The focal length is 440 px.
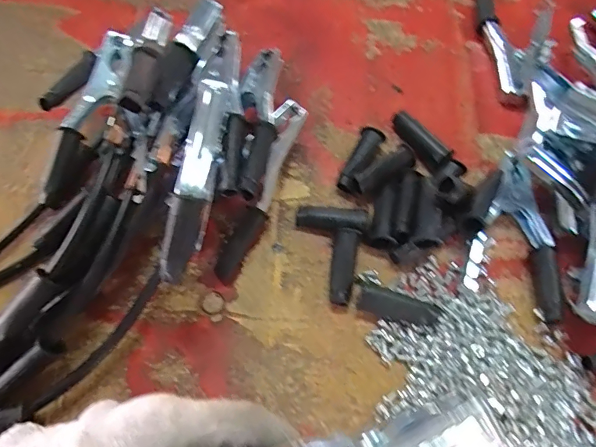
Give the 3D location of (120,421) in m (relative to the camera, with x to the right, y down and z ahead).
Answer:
(-0.084, 0.093, 0.201)

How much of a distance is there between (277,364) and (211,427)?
0.440 ft

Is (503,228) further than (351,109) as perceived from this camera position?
No

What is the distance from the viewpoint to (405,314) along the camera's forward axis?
33.9 cm

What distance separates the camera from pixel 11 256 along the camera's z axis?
13.66 inches

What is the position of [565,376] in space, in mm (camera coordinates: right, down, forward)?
(203, 117, 345)

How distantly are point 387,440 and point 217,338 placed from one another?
0.197 m

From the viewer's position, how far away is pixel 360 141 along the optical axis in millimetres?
403

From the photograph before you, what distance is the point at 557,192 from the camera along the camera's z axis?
1.275 ft

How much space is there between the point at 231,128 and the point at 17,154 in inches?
8.66

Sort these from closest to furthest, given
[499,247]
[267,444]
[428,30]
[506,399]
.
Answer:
[267,444] < [506,399] < [499,247] < [428,30]

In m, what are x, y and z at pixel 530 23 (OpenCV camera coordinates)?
(0.256, -0.221, 0.499)

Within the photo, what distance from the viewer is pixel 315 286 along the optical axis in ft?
1.182

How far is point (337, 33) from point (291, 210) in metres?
0.212

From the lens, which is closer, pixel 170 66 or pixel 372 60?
pixel 170 66

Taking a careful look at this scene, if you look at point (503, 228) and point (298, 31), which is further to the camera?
point (298, 31)

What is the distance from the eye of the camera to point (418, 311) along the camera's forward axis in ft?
1.104

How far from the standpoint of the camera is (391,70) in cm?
45.2

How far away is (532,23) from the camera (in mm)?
498

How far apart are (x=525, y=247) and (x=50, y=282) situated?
0.382m

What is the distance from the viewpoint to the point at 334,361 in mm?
341

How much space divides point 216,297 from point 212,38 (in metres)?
0.220

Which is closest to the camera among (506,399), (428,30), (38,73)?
(506,399)
